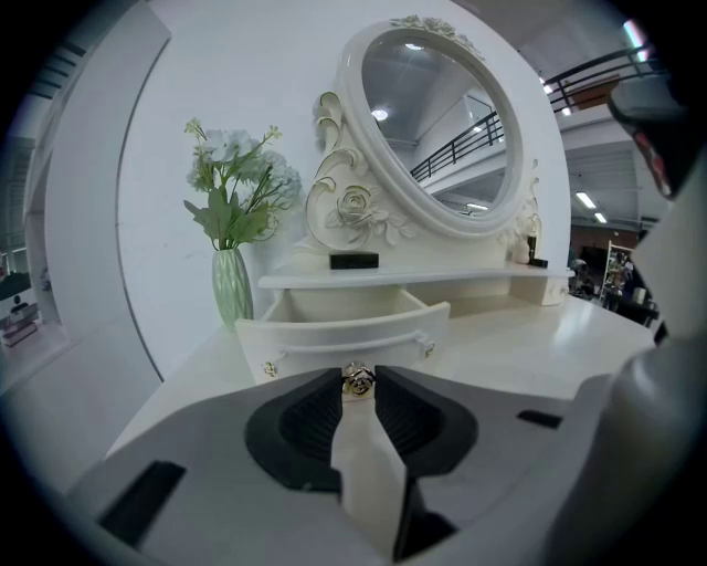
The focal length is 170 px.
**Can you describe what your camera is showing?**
My gripper is in front of a white dressing table with an open drawer, an oval mirror with carved floral decoration, and a vase of flowers.

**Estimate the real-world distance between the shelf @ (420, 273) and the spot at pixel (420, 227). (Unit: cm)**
Estimated: 16.0 centimeters.

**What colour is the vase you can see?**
Pale green

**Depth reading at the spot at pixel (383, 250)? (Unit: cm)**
Looks like 30.4 centimeters.

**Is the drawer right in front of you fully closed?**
No, it is pulled open.

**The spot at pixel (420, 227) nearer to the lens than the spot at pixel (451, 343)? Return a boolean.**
false

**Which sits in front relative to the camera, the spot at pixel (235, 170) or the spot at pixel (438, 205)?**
The spot at pixel (235, 170).

